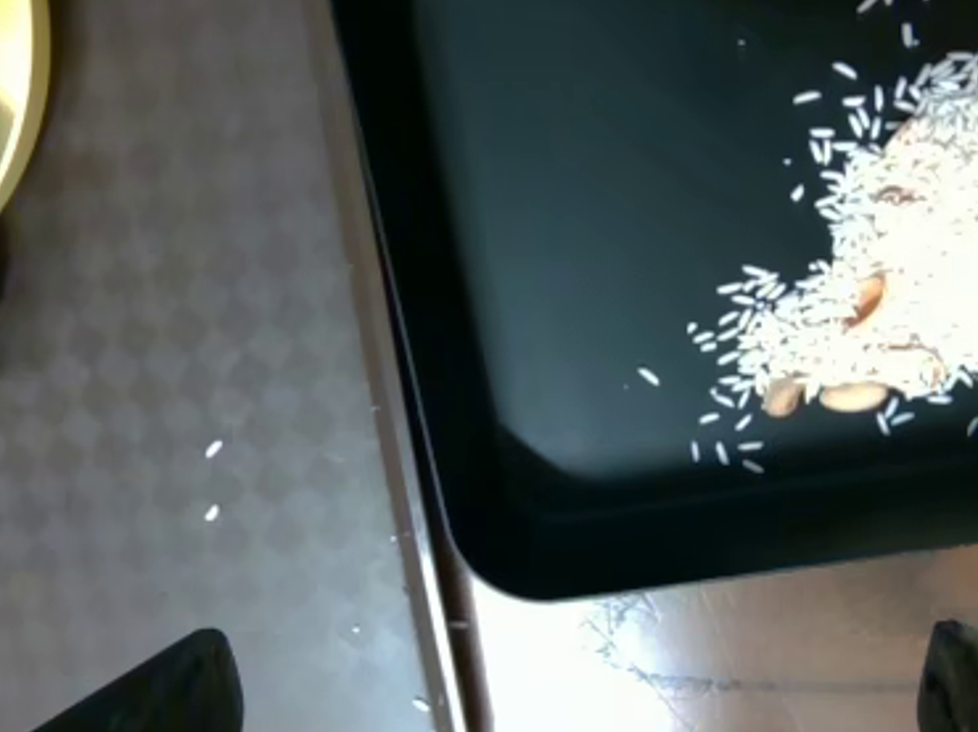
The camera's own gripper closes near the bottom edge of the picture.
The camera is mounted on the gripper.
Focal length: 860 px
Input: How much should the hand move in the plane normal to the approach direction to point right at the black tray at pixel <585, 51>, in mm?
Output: 5 millimetres right, 57 millimetres up
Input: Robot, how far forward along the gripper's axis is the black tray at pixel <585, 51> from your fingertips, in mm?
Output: ~185 millimetres
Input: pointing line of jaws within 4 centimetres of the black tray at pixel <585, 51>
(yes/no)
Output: no
